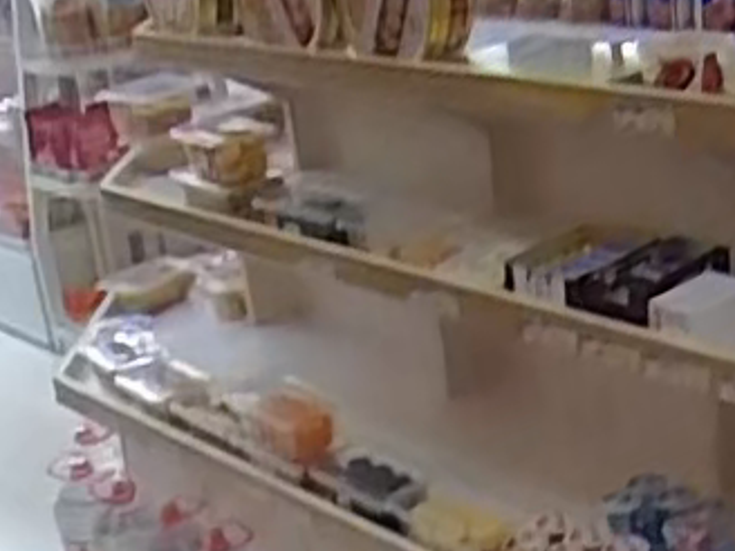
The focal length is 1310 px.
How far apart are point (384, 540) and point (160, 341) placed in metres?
0.993

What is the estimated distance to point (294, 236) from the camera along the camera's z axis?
229.0 centimetres

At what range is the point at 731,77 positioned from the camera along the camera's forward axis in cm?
169.1

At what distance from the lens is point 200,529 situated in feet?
8.554

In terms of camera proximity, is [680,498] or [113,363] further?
[113,363]

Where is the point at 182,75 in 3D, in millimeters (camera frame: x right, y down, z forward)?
(-394, -430, 2876)

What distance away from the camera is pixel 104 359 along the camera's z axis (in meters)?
2.846

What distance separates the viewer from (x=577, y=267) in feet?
6.034

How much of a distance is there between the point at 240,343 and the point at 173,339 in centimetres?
14.1

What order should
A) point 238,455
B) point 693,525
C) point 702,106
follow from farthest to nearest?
point 238,455 → point 693,525 → point 702,106

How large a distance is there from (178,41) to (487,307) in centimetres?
110.0

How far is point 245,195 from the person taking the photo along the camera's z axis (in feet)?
7.771

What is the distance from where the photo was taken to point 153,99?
2894 millimetres

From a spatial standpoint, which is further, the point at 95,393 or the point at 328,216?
the point at 95,393

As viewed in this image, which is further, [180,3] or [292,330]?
[292,330]

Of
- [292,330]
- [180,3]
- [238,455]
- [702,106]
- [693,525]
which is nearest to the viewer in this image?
[702,106]

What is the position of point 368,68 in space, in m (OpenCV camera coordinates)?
(0.003, -0.339, 2.158)

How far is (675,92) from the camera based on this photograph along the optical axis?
5.456 feet

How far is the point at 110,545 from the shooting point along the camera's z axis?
2759 mm

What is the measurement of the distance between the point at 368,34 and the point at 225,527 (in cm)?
103.1

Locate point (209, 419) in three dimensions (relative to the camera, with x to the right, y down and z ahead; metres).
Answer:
(-0.295, 0.272, 2.497)

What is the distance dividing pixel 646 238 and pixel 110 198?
1350 mm

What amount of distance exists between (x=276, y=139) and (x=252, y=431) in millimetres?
536
